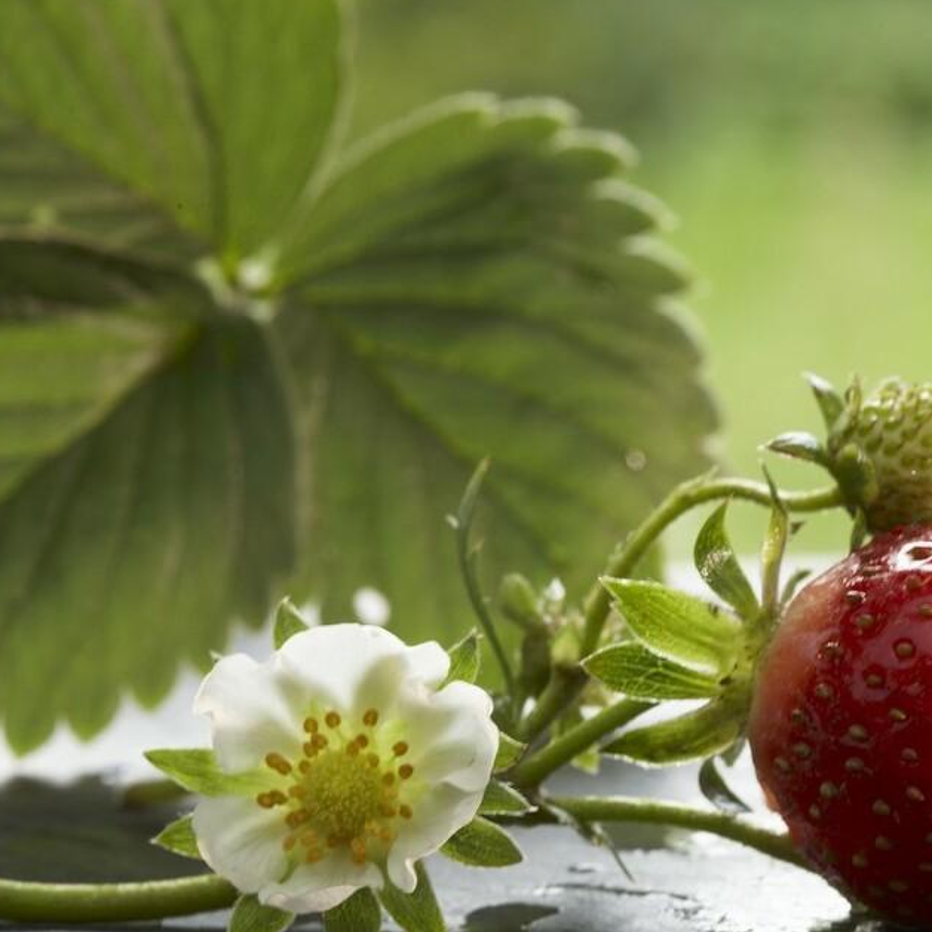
[request] Determine whether the white strawberry flower @ [339, 763] is positioned at a distance of less than 0.4 m from the camera. Yes or no?
[reply] Yes.
[request] please estimate depth for the green strawberry leaf @ [14, 499]
Measure in meters. No need to be exact.
[reply] 0.34 m.
[request] ok so the green stem @ [33, 895] and the point at [192, 97], which one is further away from the camera in this shot
[reply] The point at [192, 97].
[request] depth from camera for the point at [567, 187]
Measure in meters. No need to be exact.
[reply] 0.35 m.
[request] Tell me if the point at [266, 245] is nearer to the camera than 0.56 m. Yes or no?
[reply] Yes.
[request] What's the depth to the point at [66, 582]? Measure in meters. No need to be exact.
[reply] 0.34 m.
